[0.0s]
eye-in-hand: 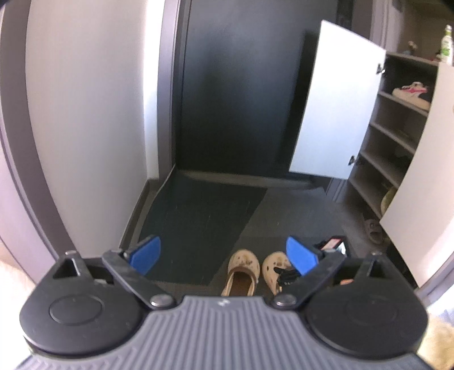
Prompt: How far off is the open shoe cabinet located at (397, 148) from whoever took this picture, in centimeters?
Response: Depth: 90.8cm.

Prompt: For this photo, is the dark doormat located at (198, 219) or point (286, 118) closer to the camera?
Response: Going with the dark doormat located at (198, 219).

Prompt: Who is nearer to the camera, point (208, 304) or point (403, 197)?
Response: Point (208, 304) sits closer.

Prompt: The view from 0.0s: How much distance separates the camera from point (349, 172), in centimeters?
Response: Its depth is about 105.1cm.

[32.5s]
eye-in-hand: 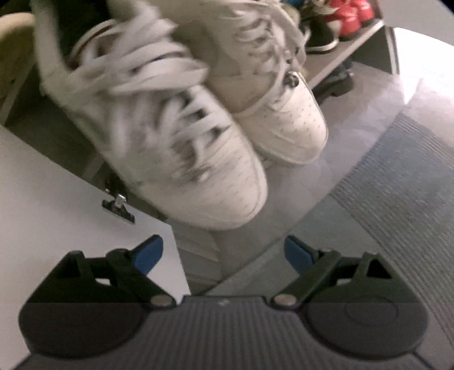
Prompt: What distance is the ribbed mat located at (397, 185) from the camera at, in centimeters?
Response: I'd estimate 33.9cm.

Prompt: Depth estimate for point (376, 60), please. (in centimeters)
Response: I'd say 45.0cm.

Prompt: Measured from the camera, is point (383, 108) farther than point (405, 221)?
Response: yes

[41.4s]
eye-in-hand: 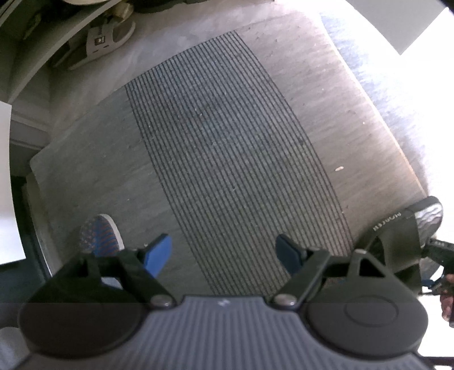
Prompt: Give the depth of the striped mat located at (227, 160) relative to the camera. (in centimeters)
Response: 41.3cm, roughly.

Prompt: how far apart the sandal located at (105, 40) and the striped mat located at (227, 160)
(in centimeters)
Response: 50.9cm or so.

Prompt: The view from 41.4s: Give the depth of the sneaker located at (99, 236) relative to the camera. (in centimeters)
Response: Approximately 37.6cm.

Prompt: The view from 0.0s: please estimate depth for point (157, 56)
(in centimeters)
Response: Estimated at 73.0cm.

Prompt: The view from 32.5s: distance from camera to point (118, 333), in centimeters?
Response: Approximately 4.0cm.

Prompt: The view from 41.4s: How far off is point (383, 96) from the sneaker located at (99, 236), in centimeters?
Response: It comes to 74.9cm.

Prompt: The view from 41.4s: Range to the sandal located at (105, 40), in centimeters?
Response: Roughly 40.9cm.

